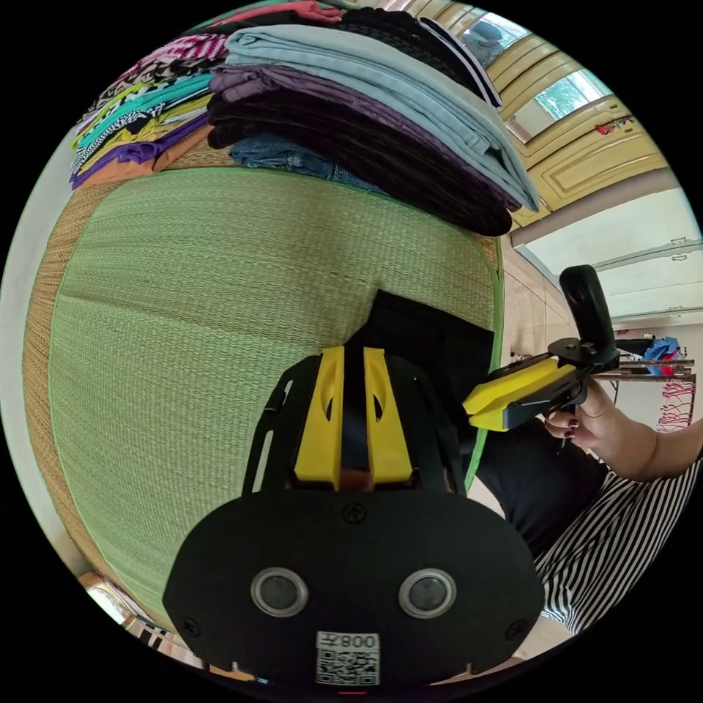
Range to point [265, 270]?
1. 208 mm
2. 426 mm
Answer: 1
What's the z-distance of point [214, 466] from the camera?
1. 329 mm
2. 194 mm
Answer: 2
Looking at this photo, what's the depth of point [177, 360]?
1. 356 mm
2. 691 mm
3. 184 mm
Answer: 3
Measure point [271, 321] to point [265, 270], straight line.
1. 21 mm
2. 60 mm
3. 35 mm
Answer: 2
